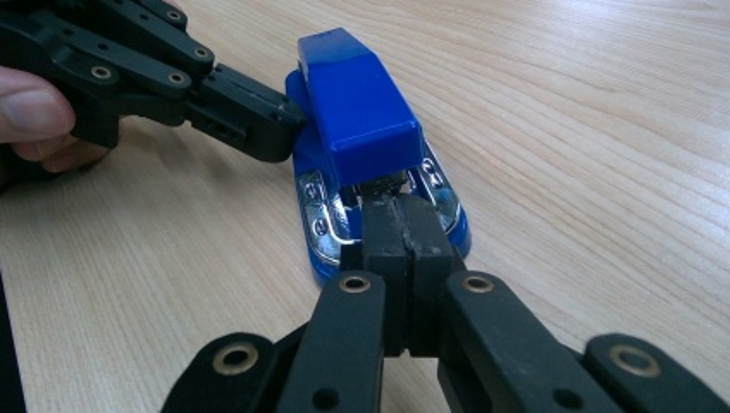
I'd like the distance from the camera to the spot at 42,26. around 121 mm
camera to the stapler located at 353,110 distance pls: around 108 mm
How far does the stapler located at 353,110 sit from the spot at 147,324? around 111 mm
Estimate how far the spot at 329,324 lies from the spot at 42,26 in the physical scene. around 140 mm
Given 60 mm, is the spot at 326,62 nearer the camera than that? no
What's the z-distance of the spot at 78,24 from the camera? around 139 mm
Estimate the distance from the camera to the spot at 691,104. around 163 mm
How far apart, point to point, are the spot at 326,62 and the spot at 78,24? around 93 mm
